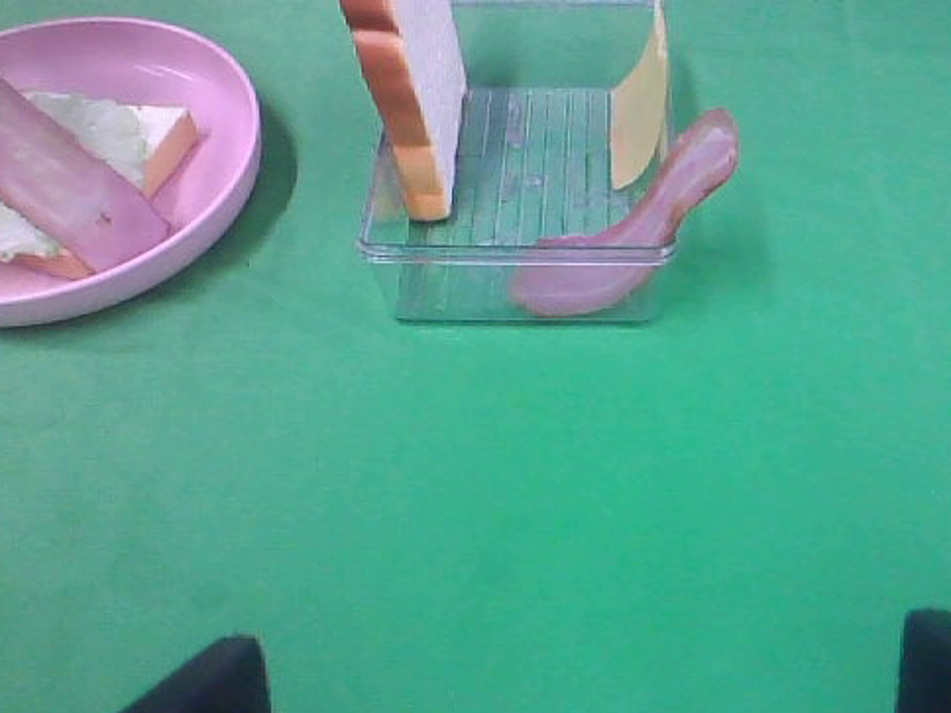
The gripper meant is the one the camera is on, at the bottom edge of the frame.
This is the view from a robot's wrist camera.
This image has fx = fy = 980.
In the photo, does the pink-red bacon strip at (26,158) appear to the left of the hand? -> Yes.
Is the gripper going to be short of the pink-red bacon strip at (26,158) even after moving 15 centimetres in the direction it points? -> Yes.
